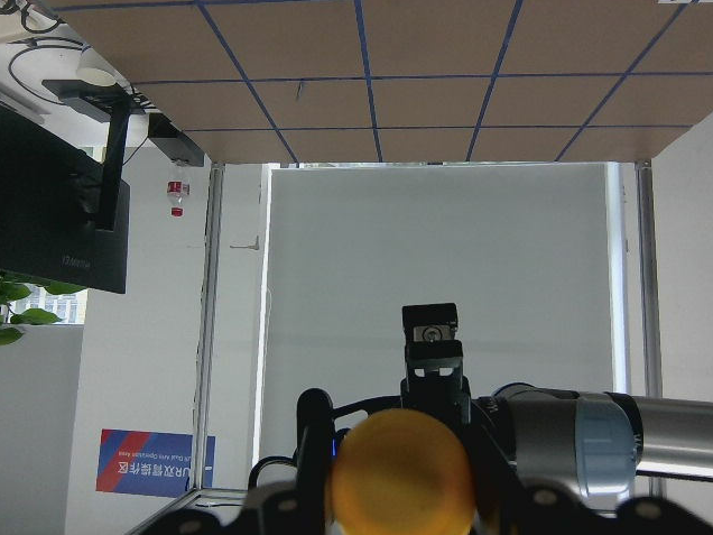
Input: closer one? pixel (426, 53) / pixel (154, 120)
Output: pixel (426, 53)
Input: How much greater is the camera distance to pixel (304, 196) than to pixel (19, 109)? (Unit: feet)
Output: 4.2 feet
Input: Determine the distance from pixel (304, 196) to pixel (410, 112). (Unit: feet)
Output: 5.0 feet
